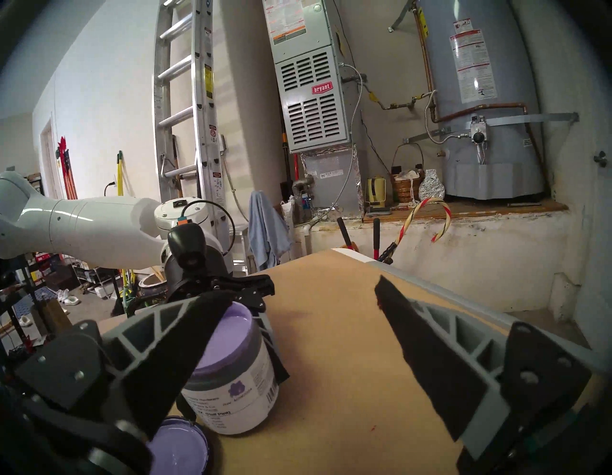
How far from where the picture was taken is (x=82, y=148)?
2.17 meters

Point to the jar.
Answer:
[232,365]

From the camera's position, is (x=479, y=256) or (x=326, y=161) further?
(x=326, y=161)

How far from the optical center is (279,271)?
1.381ft

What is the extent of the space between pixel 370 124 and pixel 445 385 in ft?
6.47

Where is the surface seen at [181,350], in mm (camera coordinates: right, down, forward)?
(-43, 42, 76)

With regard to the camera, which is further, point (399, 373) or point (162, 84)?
point (162, 84)

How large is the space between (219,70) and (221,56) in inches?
3.32

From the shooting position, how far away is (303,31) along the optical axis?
111.6 cm

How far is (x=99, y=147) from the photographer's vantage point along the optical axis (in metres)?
2.04

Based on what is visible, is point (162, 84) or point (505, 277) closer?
point (505, 277)

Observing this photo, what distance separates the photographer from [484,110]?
1015 mm

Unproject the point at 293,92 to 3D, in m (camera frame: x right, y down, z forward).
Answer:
(-0.054, -0.776, 1.244)

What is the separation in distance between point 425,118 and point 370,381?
1819 mm

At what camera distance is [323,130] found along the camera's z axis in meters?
1.24

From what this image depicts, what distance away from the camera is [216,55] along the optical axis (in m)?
1.27

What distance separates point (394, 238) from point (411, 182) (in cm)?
43.6

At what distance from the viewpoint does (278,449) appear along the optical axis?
13.9 cm
